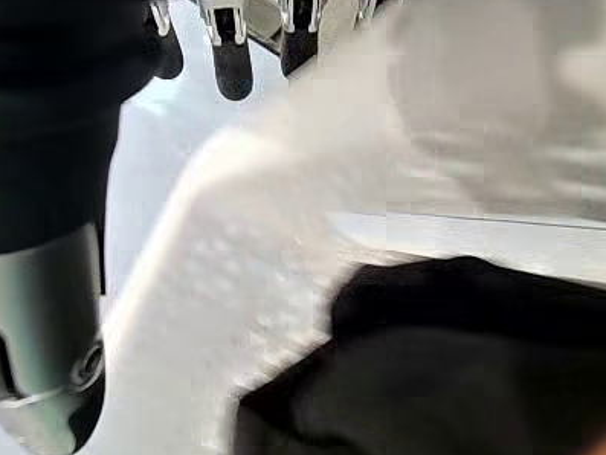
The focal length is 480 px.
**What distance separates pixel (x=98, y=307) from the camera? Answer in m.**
0.082 m

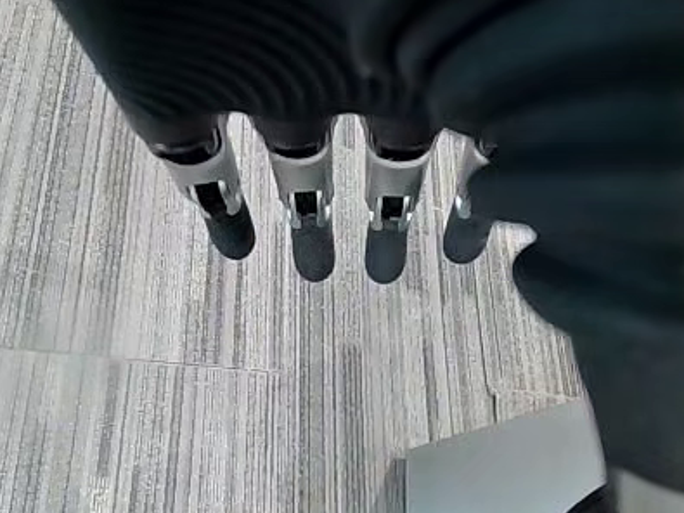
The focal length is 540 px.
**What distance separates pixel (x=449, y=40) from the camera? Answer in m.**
0.065 m

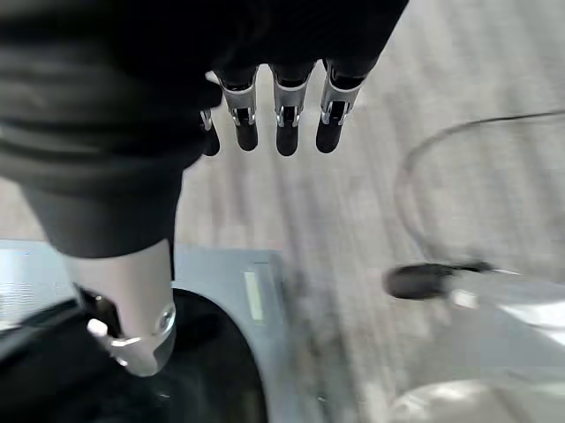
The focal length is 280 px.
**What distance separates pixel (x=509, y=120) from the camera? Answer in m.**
0.612 m

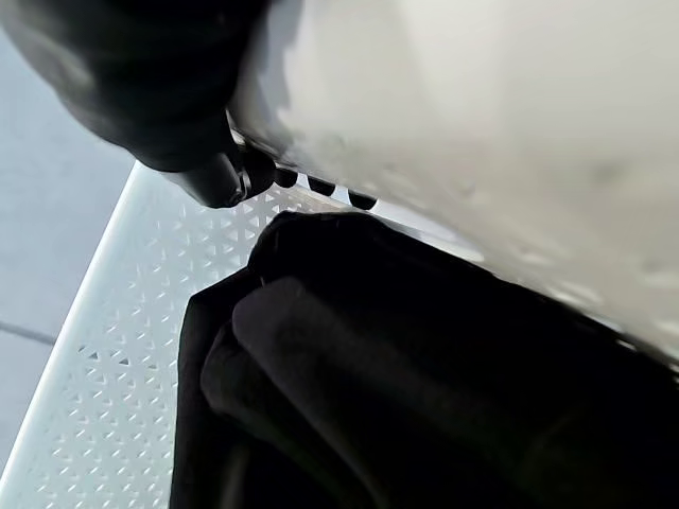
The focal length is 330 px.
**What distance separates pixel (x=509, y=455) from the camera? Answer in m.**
0.056 m

